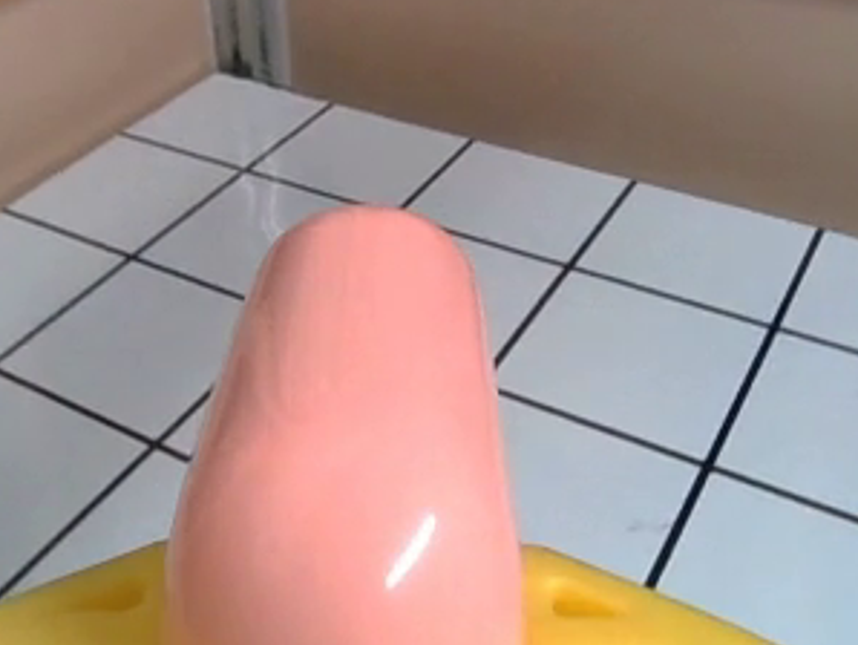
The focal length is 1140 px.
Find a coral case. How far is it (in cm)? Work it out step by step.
Location: (344, 505)
Endpoints: (170, 544), (516, 536)
Size in the image = sqrt((516 - 170)^2 + (544 - 536)^2) = 346 px
Physical size ≈ 2.0 cm
Depth = focal length * physical size / size in the image = 1140 * 2.0 / 346 = 6.6 cm
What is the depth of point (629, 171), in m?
0.714
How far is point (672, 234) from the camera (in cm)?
58.7
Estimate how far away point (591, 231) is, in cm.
59.3
